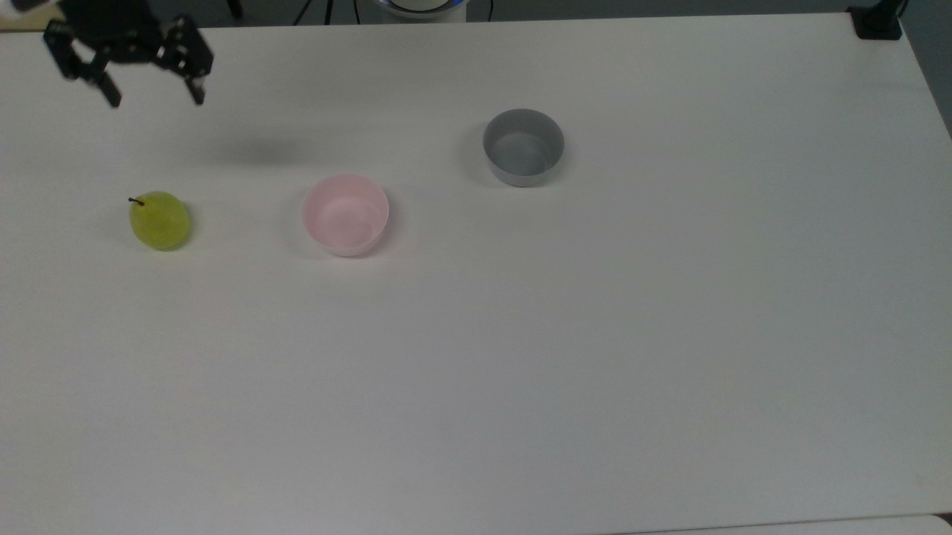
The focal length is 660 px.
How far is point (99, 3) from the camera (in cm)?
58.7
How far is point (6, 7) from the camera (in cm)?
53.6
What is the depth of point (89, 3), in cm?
58.5
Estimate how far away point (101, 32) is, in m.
0.610
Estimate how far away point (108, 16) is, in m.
0.600
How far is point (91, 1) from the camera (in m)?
0.583
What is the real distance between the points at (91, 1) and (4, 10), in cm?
6.8
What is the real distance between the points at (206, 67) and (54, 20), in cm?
14.2
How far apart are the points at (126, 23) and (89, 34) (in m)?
0.035
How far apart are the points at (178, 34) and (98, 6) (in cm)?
7.2
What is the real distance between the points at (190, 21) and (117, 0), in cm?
7.1
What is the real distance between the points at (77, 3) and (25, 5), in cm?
4.6
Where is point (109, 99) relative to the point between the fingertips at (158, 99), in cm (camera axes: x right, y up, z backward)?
-4.5, -0.5, 1.7
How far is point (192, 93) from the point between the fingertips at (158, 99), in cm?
5.0
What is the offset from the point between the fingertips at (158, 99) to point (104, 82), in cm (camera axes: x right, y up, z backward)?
-4.3, 0.9, 3.1
